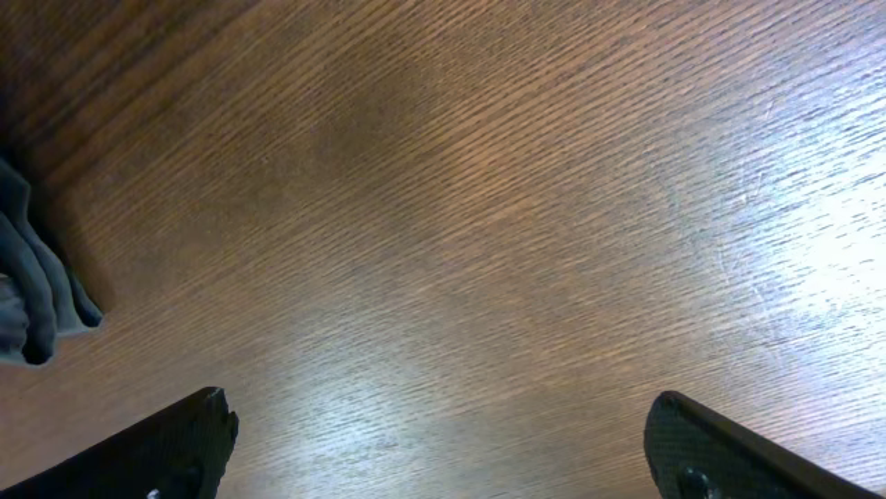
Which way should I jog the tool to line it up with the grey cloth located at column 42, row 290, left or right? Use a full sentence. The lateral correction needed for the grey cloth located at column 42, row 290 is to the left.
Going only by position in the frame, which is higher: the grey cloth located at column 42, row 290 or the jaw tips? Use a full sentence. In the frame, the grey cloth located at column 42, row 290 appears higher than the jaw tips.
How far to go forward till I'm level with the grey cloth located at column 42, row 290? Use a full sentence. For the fingertips to be even with the grey cloth located at column 42, row 290, the arm must advance 11.8 centimetres.
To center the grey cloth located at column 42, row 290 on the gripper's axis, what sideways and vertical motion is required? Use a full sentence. The in-plane displacement from the gripper axis to the grey cloth located at column 42, row 290 amounts to 19.7 centimetres to the left and 3.9 centimetres down.
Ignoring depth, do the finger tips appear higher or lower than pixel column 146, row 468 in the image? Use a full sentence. The finger tips are higher in the image.
